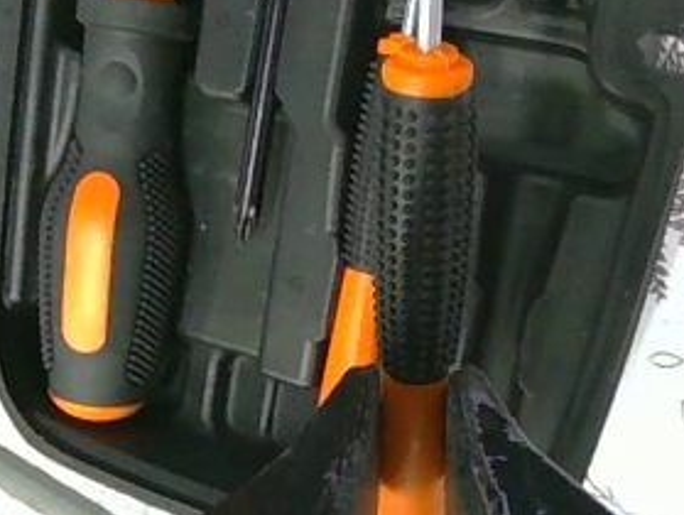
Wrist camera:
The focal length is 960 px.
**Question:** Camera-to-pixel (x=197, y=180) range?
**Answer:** Roughly 21.5 cm.

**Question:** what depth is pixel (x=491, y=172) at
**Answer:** It's roughly 18.4 cm from the lens.

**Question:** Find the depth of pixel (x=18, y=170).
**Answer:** Maybe 21.9 cm.

